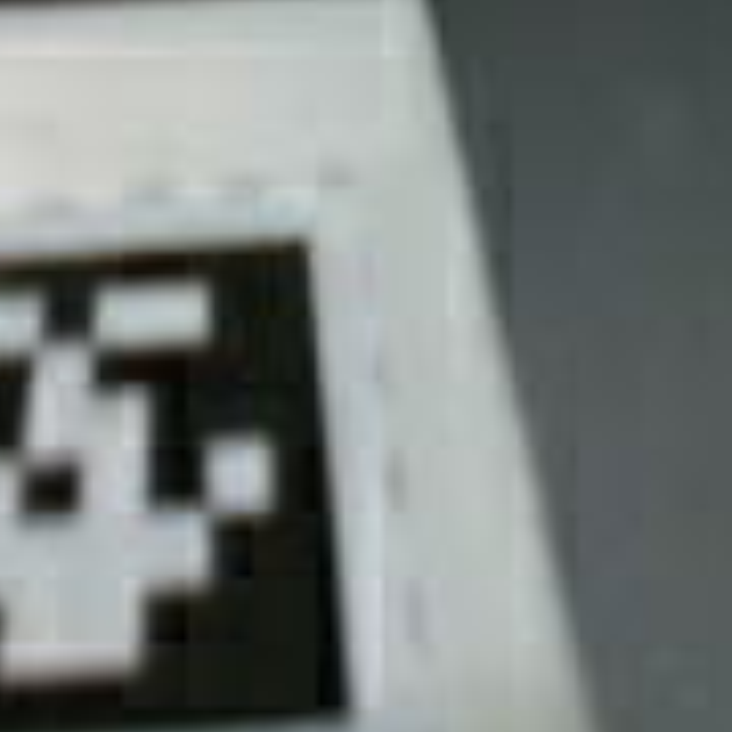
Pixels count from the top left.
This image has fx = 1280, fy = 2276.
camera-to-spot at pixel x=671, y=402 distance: 0.156 m
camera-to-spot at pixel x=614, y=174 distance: 0.147 m
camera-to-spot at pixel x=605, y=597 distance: 0.162 m
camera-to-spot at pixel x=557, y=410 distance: 0.155 m
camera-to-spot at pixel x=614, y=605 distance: 0.163 m
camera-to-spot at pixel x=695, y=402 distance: 0.156 m
